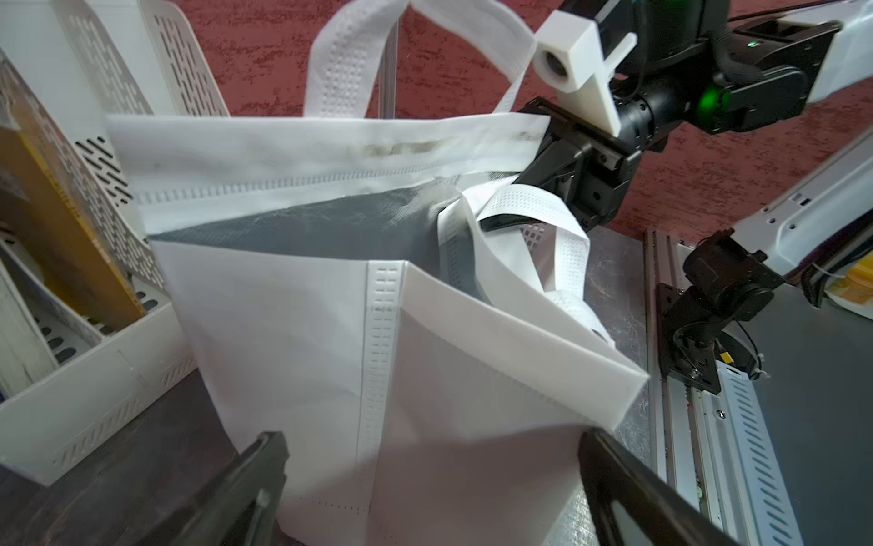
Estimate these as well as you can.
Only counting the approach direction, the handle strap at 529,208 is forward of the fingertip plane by 14.0 centimeters.
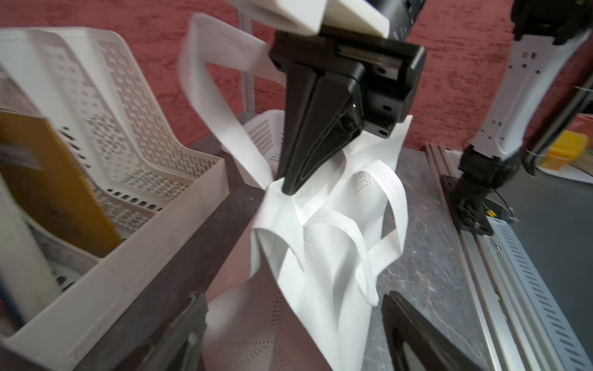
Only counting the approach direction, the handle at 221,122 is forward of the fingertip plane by 6.7 centimeters.
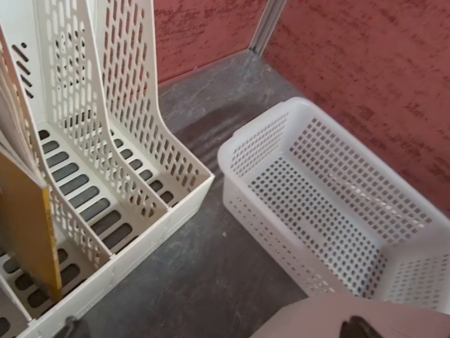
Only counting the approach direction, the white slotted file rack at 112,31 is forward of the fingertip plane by 37.8 centimeters.
